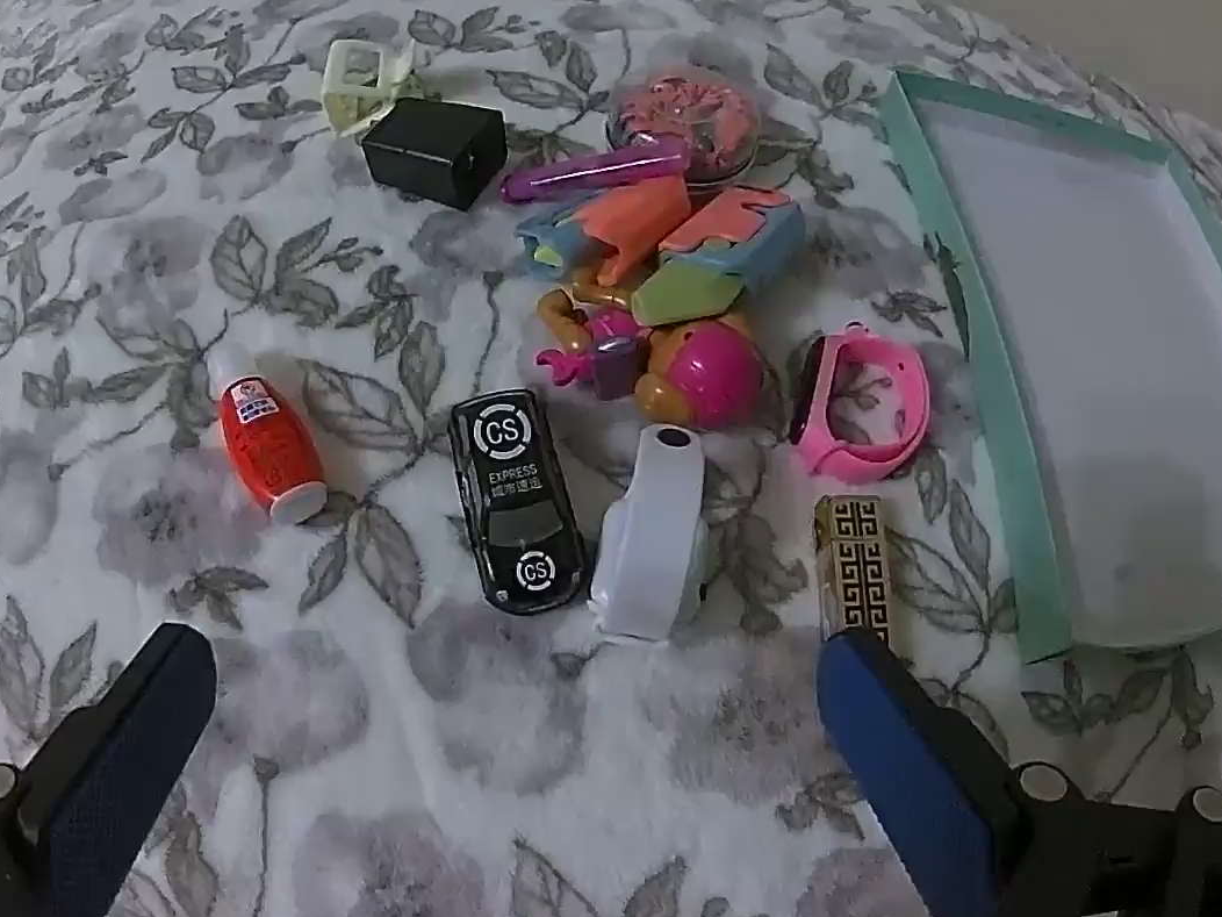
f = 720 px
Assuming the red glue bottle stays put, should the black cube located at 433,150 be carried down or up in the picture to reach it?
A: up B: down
B
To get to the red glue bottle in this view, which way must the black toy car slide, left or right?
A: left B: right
A
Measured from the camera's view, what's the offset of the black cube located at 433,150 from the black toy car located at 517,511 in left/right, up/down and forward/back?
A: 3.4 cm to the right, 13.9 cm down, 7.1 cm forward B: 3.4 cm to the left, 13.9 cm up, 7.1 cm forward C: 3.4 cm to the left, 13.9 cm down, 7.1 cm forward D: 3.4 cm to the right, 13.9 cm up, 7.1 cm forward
B
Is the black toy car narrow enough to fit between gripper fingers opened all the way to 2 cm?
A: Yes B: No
B
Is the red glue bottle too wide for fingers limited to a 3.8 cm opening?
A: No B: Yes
A
